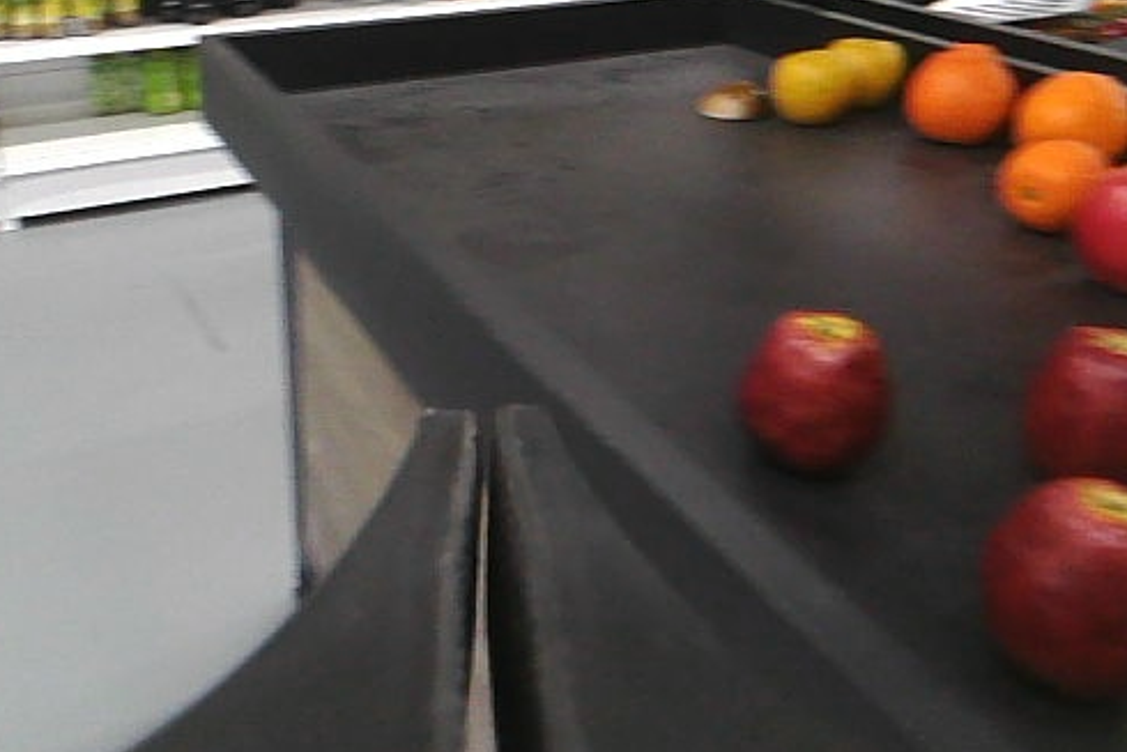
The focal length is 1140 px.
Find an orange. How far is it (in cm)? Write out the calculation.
Pixel: (1047, 175)
Edges: (1017, 218), (1071, 140)
Size in the image = √((1071 - 1017)² + (218 - 140)²) = 95 px
Actual size ≈ 7.1 cm
Distance = focal length · actual size / size in the image = 1140 · 7.1 / 95 = 85.2 cm
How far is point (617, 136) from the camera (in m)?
1.14
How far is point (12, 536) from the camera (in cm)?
162.2
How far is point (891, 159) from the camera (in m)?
1.07
